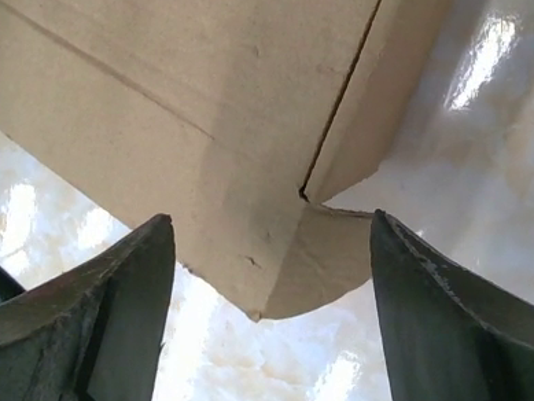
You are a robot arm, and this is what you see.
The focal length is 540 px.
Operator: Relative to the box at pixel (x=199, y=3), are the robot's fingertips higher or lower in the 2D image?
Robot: The robot's fingertips are lower in the 2D image.
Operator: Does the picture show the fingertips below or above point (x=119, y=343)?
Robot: In the picture, the fingertips are above point (x=119, y=343).
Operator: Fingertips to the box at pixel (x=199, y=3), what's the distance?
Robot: That's about 2.7 in.
